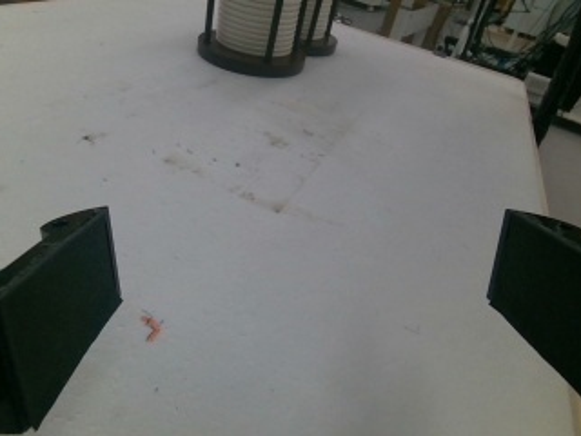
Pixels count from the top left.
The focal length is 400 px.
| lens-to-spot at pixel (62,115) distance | 23.7 cm |
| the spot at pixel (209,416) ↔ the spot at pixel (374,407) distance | 5.6 cm |
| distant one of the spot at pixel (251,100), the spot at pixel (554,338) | the spot at pixel (251,100) |
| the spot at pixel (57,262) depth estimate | 6.9 cm |
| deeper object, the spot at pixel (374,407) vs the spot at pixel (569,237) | the spot at pixel (374,407) |
